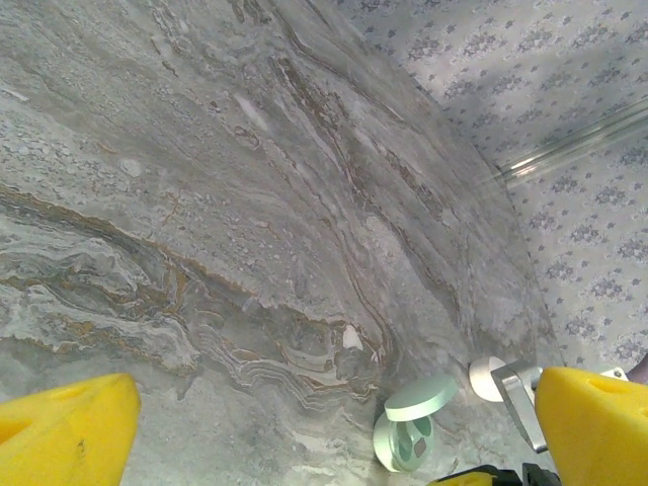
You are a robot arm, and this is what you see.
farther from camera (the spot at <284, 132> vs the spot at <529, 48>)	the spot at <529, 48>
the spot at <520, 449> range from camera	43.4 cm
nearer the camera, the spot at <90, 414> or the spot at <457, 335>	the spot at <90, 414>
lens-to-spot at <554, 413> distance	8.6 cm
camera-to-spot at <433, 402> distance	24.2 cm
est. distance the spot at <520, 449> to the spot at <433, 402>	27.6 cm
